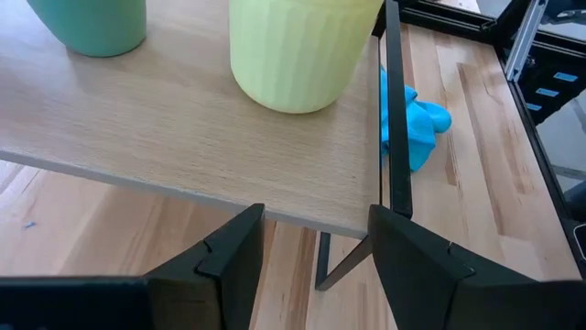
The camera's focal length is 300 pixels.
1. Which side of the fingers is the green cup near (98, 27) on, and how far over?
I need to move sideways to line up with the green cup near (98, 27), and the move is 13.3cm left.
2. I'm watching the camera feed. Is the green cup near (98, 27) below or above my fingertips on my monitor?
The green cup near (98, 27) appears above the fingertips in the image.
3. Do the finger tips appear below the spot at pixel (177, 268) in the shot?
No.
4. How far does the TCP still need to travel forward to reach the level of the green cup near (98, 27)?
Only counting the approach direction, the green cup near (98, 27) is forward of the fingertip plane by 10.4cm.
